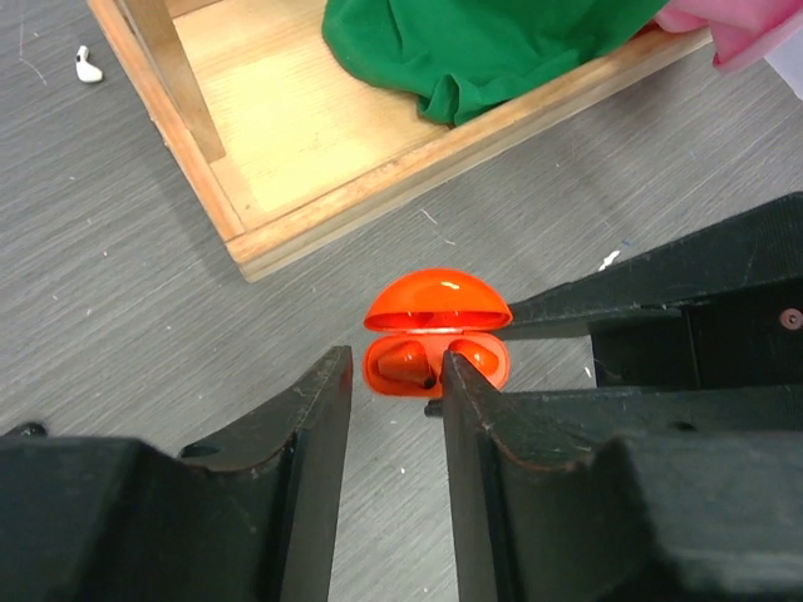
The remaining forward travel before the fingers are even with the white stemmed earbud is 0.280 m.
